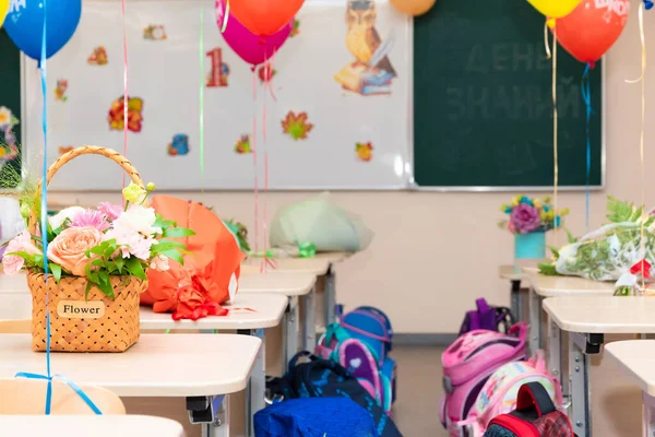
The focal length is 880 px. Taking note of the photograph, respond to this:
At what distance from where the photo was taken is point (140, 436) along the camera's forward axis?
105 cm

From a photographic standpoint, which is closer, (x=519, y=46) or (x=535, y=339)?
(x=535, y=339)

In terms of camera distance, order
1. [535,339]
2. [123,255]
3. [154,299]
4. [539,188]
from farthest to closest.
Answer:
[539,188] > [535,339] > [154,299] > [123,255]

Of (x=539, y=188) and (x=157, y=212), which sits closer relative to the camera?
(x=157, y=212)

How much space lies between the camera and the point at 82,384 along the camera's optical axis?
1355 mm

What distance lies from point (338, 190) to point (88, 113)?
156cm

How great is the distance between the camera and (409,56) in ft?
16.5

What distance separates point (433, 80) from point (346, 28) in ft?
1.92

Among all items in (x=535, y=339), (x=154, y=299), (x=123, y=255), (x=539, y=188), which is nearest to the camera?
(x=123, y=255)

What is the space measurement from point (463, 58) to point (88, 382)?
3984 mm

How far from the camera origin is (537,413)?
5.81ft

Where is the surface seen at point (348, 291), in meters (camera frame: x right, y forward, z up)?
(0.13, 5.24, -0.43)

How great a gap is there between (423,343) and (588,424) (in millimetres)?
3137

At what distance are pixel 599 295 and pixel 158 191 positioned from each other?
133 inches

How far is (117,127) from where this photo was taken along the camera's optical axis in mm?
5238

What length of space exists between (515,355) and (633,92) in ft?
8.03

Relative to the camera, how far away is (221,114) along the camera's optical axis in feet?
16.9

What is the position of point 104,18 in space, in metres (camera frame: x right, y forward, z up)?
(-1.33, 5.23, 1.19)

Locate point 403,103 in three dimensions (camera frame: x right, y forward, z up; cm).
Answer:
(44, 505, 66)

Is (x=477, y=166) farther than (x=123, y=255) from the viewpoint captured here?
Yes

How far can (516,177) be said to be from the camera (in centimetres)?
502

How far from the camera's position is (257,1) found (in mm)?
3002

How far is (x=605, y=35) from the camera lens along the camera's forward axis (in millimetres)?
3664
